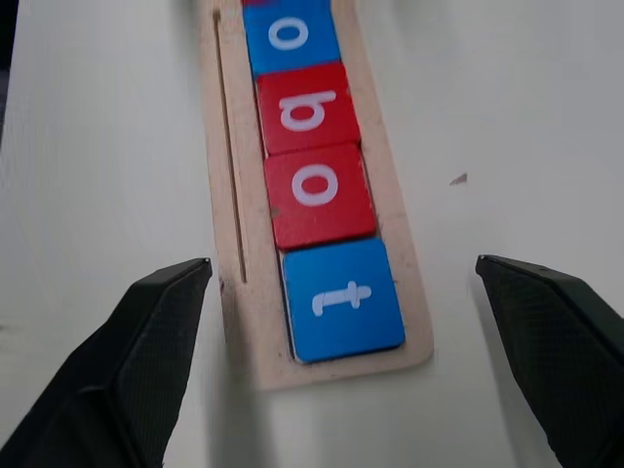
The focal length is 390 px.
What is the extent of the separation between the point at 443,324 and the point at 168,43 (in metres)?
0.13

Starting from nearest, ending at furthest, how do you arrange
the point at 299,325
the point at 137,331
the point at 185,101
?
the point at 137,331 → the point at 299,325 → the point at 185,101

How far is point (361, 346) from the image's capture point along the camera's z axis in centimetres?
9.8

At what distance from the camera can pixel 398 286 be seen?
0.355 ft

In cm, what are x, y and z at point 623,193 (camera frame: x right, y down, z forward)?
(9.8, -1.3, 11.8)

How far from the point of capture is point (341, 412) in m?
0.10

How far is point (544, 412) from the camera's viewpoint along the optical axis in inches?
2.91

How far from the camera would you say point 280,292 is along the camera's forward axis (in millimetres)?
108

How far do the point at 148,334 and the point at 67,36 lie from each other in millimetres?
132

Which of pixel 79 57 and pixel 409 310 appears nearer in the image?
pixel 409 310

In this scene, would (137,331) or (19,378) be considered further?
(19,378)

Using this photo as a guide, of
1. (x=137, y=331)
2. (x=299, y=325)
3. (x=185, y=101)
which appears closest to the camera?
(x=137, y=331)

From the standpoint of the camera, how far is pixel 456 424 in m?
0.10

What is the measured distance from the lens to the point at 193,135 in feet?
0.42

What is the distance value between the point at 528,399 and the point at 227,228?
0.09 m

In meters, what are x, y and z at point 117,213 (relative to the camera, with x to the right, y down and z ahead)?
(-0.060, -0.007, 0.122)

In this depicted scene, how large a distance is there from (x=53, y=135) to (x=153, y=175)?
4.1 cm

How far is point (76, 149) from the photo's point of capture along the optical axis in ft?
0.42

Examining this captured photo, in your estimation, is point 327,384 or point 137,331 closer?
point 137,331

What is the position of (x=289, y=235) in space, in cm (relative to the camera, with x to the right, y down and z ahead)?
(-0.5, 0.0, 10.7)

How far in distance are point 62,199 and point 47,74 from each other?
50mm

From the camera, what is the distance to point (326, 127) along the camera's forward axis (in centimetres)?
11.4

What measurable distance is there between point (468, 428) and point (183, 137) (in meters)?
0.12
